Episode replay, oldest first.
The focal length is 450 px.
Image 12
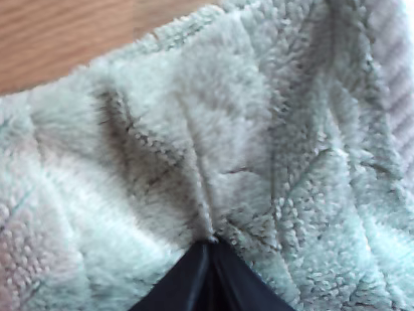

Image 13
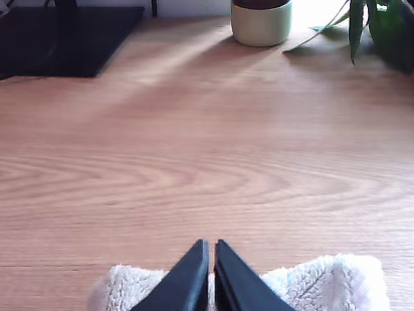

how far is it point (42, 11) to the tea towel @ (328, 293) 0.522 m.
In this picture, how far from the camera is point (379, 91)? 0.389 m.
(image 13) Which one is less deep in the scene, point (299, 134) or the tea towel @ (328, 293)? The tea towel @ (328, 293).
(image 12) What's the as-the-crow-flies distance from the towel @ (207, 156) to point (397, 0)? 0.064 m.
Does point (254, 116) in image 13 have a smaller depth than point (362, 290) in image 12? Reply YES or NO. NO.
